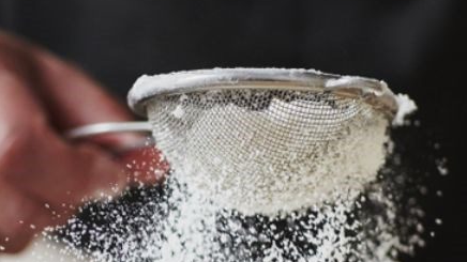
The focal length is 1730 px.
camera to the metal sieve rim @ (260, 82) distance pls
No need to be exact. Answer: roughly 59 cm
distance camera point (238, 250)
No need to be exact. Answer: roughly 63 cm
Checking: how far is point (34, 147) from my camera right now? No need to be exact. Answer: roughly 65 cm
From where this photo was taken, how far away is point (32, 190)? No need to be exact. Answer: roughly 66 cm
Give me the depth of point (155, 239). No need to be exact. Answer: roughly 62 cm
